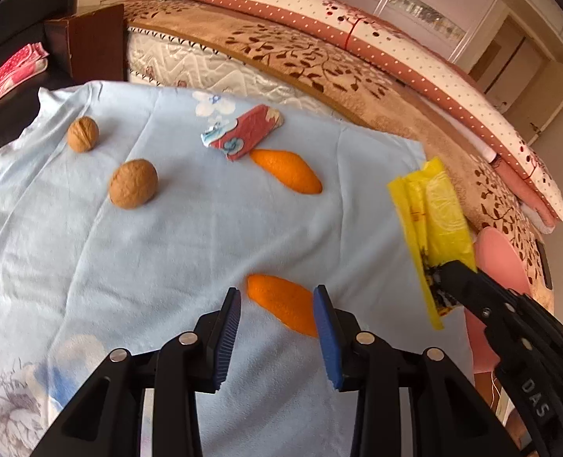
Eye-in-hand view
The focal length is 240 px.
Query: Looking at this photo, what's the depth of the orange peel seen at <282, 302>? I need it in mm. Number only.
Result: 144
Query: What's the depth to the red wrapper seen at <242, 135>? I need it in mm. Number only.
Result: 200
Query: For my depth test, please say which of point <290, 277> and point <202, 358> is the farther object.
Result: point <290, 277>
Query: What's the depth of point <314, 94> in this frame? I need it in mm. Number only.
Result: 377
